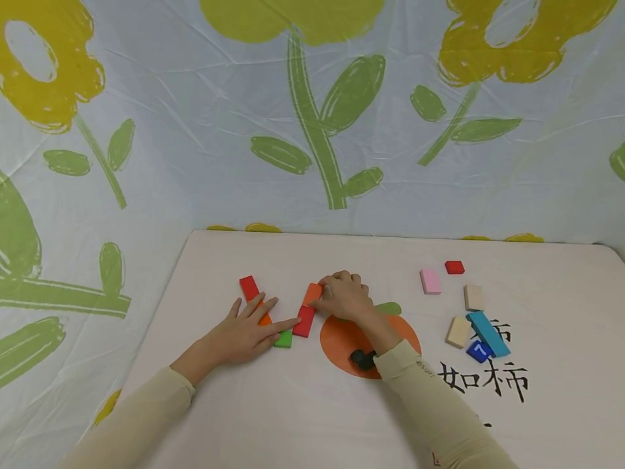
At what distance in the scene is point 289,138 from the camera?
1.719 feet

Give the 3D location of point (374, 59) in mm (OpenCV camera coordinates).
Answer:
(83, -261, 412)

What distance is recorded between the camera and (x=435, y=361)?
54.8 centimetres

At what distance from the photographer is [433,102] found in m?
0.46

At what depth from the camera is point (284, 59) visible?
0.42 meters

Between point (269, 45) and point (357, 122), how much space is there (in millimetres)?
177

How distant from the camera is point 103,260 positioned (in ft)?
1.50

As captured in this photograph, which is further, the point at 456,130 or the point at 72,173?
the point at 456,130

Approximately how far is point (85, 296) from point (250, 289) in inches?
11.42

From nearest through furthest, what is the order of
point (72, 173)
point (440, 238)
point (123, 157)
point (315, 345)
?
point (72, 173)
point (123, 157)
point (315, 345)
point (440, 238)

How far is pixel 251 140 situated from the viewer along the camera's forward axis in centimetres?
52.5

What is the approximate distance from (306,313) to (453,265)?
1.118 ft

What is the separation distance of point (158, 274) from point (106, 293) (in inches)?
5.77

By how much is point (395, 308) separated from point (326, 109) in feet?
1.40

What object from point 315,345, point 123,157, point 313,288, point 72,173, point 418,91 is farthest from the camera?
point 313,288

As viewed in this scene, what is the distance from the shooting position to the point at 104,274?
1.513 ft

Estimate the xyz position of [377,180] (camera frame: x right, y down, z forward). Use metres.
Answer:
(0.124, -0.115, 0.591)

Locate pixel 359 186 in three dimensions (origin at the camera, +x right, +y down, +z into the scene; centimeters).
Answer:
(9.3, -10.5, 60.7)

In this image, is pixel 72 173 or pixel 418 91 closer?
pixel 72 173

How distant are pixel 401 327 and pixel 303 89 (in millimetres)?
492

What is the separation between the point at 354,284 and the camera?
23.08 inches

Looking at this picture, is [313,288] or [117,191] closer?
[117,191]

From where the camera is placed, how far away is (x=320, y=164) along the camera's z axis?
1.881ft
